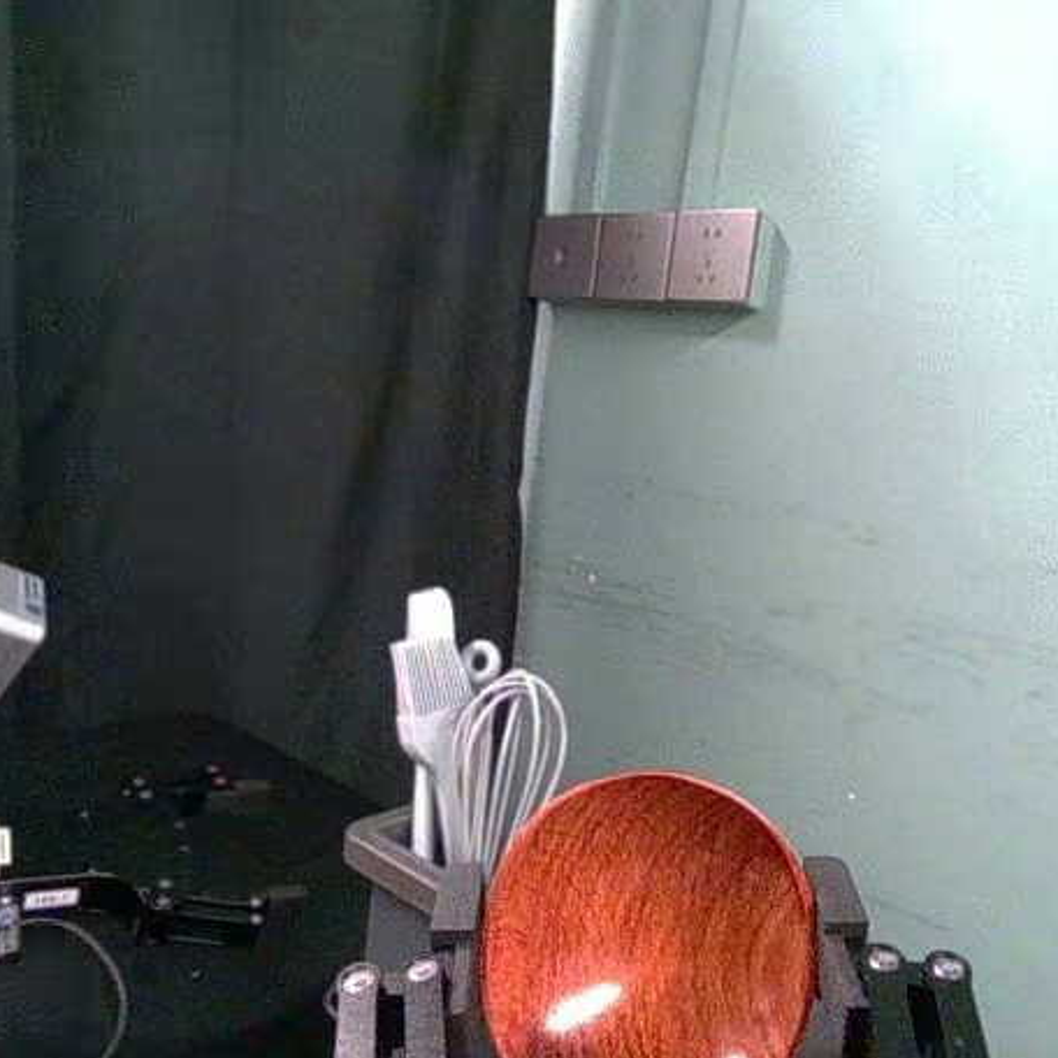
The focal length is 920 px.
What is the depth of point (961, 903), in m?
0.786
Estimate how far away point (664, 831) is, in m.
0.167
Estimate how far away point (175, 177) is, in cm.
78.0
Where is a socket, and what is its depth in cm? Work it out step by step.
Pixel: (636, 237)
Edge pixels: (630, 300), (639, 214)
Size in pixels = √((639 − 630)² + (300 − 214)²) = 86 px
True size ≈ 8.3 cm
Distance from the camera = focal length × true size ÷ size in pixels = 920 × 8.3 ÷ 86 = 88.8 cm
